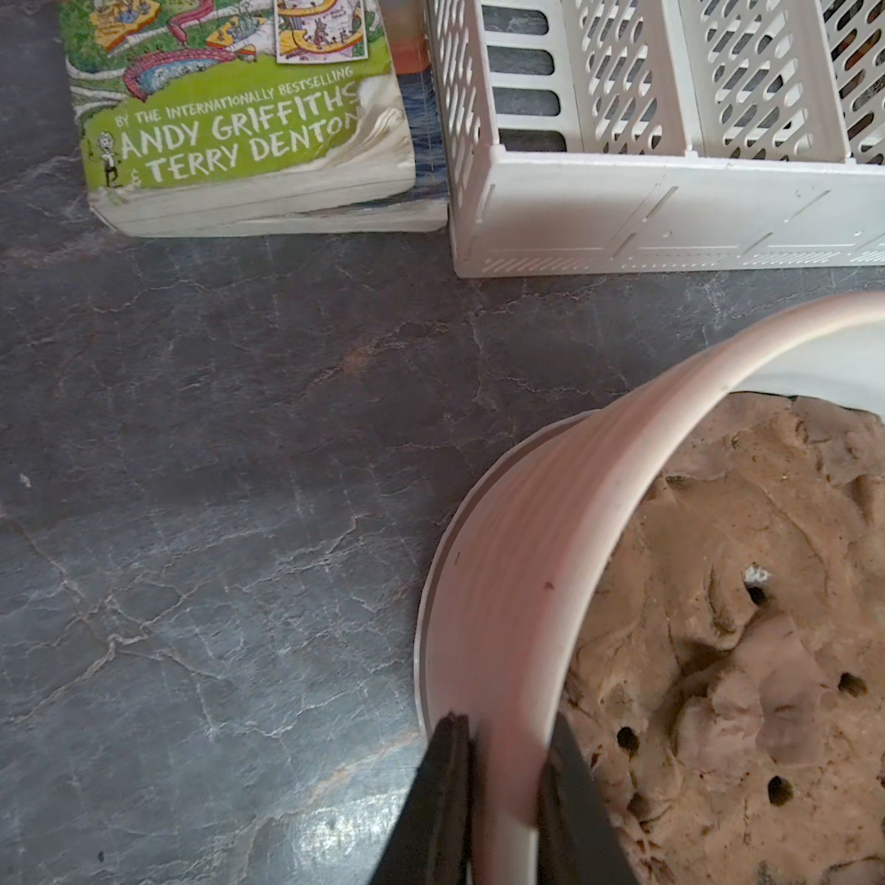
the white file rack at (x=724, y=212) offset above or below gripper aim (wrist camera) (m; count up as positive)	0.073
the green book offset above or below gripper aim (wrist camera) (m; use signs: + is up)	0.108
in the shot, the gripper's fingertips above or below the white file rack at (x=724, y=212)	below
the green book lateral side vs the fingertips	left
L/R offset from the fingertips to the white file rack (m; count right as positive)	0.106
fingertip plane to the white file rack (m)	0.201
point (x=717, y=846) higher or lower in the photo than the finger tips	lower
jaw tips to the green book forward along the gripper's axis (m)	0.184
